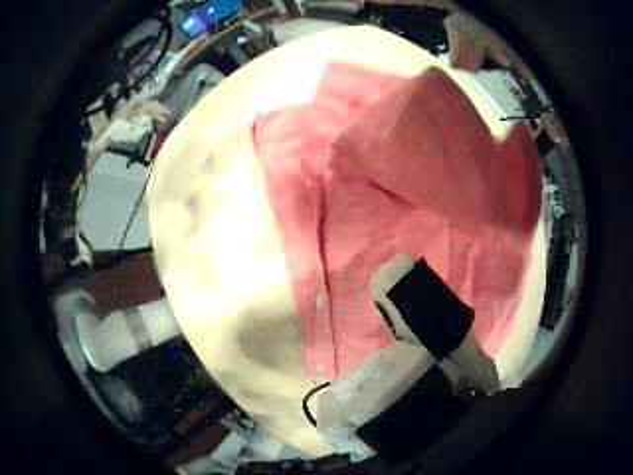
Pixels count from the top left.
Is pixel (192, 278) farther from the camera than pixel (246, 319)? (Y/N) Y
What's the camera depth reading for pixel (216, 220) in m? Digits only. 0.177
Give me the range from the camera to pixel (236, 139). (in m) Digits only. 0.178
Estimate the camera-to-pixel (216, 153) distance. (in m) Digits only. 0.183
